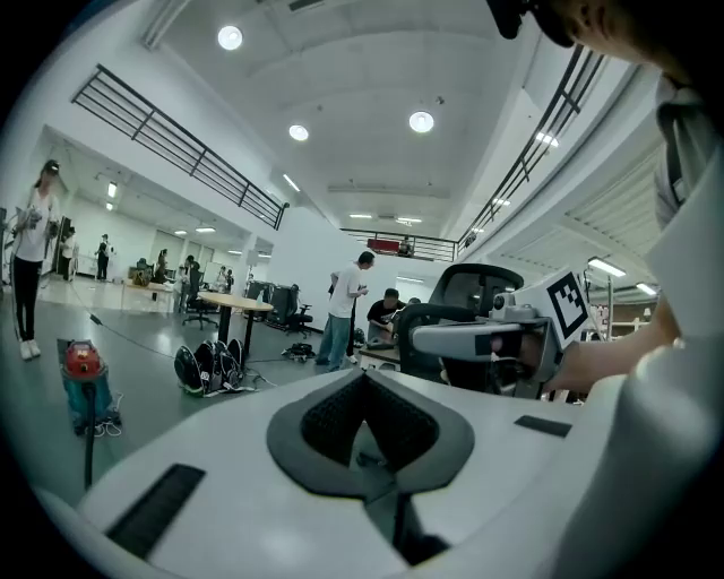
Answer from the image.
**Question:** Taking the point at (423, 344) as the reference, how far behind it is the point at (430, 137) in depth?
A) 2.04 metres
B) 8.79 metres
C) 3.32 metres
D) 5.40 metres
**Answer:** C)

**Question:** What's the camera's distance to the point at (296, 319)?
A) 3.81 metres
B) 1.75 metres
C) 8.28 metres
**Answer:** A)

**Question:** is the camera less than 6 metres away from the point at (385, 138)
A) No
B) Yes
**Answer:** B)

